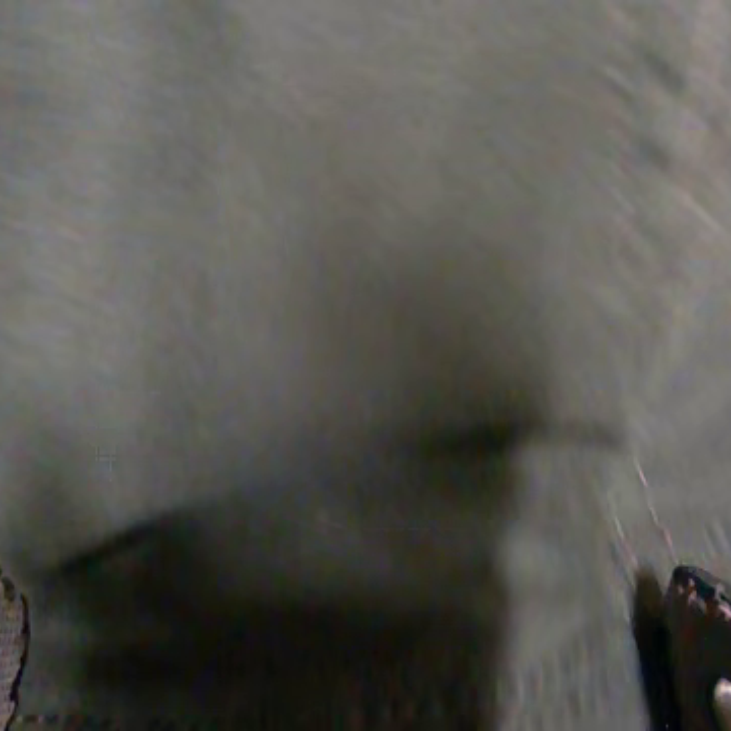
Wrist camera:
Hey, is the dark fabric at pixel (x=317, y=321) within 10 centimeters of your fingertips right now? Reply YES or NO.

YES

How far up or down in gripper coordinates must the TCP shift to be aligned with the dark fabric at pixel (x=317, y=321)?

up: 2.6 centimeters

